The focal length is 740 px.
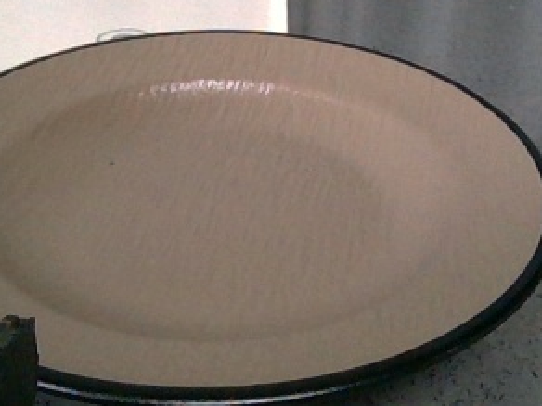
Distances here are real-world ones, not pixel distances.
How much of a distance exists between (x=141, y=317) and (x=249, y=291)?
35 mm

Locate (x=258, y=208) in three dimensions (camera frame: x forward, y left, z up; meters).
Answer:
(0.276, 0.005, -0.002)

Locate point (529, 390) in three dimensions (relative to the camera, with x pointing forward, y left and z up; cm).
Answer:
(22.8, -7.9, -5.7)

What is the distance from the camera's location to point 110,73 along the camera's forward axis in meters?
0.32

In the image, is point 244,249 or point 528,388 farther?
point 244,249

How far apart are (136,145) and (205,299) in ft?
0.31

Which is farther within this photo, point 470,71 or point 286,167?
point 470,71

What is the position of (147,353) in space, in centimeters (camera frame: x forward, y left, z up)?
(18.0, 3.0, -3.6)

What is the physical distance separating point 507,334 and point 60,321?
145 mm

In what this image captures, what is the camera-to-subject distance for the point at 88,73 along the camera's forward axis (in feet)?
1.03

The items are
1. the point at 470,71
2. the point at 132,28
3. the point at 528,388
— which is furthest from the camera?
the point at 132,28

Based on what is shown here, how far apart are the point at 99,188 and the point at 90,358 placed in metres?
0.11

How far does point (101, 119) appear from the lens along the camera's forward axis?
0.30 m

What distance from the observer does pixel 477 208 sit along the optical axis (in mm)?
241

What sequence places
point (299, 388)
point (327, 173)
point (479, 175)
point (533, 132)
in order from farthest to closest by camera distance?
point (533, 132) → point (327, 173) → point (479, 175) → point (299, 388)

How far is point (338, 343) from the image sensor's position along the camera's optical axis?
0.598 feet

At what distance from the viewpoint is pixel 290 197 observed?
28.2 centimetres

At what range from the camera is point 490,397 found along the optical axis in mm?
225

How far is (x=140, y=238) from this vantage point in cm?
25.7

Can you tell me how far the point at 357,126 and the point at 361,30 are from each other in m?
0.23

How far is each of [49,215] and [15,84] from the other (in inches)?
2.76

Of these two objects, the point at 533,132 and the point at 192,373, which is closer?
the point at 192,373

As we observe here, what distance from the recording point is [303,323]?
22.8cm
